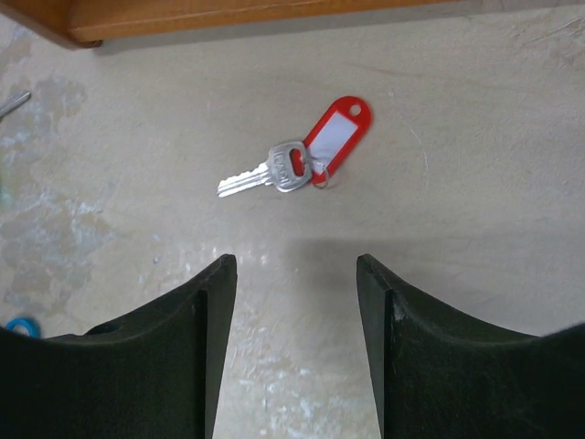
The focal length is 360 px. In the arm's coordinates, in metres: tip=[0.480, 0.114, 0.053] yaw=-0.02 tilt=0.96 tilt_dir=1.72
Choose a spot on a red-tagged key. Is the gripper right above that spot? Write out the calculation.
Red-tagged key: pixel (344, 123)
Going straight down, the gripper lands at: (312, 258)
Error right in the picture: about 0.018 m
Error up in the picture: about 0.066 m
Picture right, in the arm's axes = (cos(yaw), sin(yaw)) = (cos(-0.02), sin(-0.02)) = (1.000, -0.020)
Picture up, in the arm's axes = (-sin(yaw), cos(yaw)) = (0.020, 1.000)
Move = error right * picture right + error up * picture up = 0.018 * (1.000, -0.020) + 0.066 * (0.020, 1.000) = (0.019, 0.066) m
New position = tip + move = (0.480, 0.114) + (0.019, 0.066) = (0.499, 0.180) m
Distance to move = sqrt(0.019^2 + 0.066^2) = 0.069 m
Lined up (within 0.02 m)? 0.069 >= 0.02, so no
